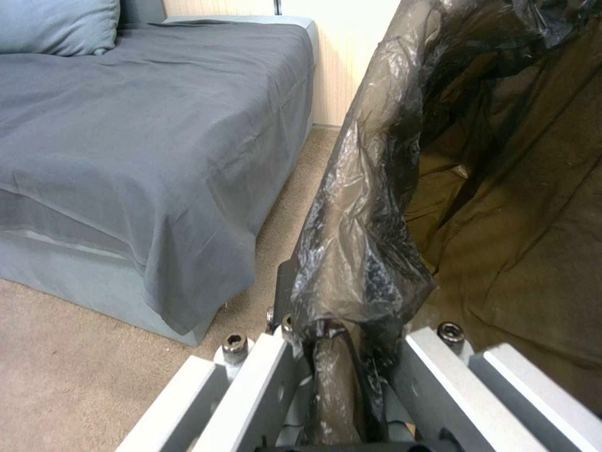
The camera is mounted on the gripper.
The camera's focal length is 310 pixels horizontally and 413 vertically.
Looking through the camera, the spot at (357,43) is about 36.6 inches away.
The distance from the camera to the spot at (320,43) comes out to 38.0 inches.
Ranking the spot at (286,108) and the spot at (212,96) by depth, the farther comes out as the spot at (286,108).
Measured from the camera, the spot at (180,137) is 17.9 inches away.
distance from the spot at (212,96) to the spot at (180,137) is roughly 5.2 inches
By my estimate, the spot at (126,392) is 20.8 inches from the camera.
